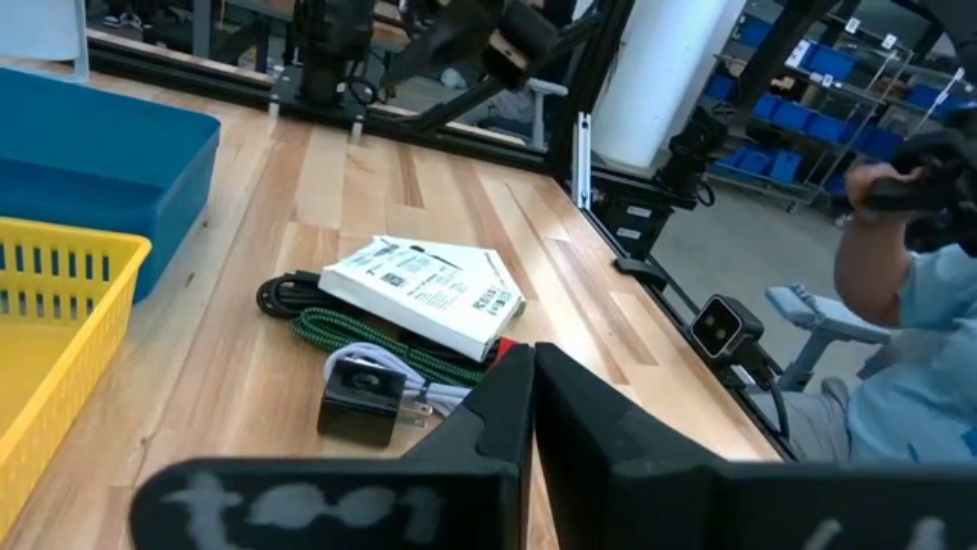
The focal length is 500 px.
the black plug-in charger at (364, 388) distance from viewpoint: 10 in
